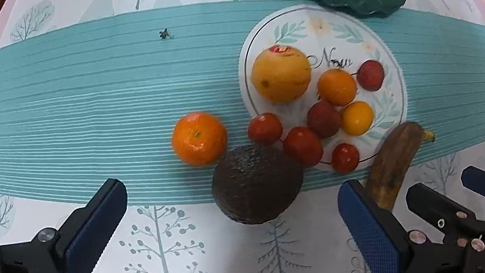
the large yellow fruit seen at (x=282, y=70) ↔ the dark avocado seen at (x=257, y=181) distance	9.3 cm
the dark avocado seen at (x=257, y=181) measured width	5.9 cm
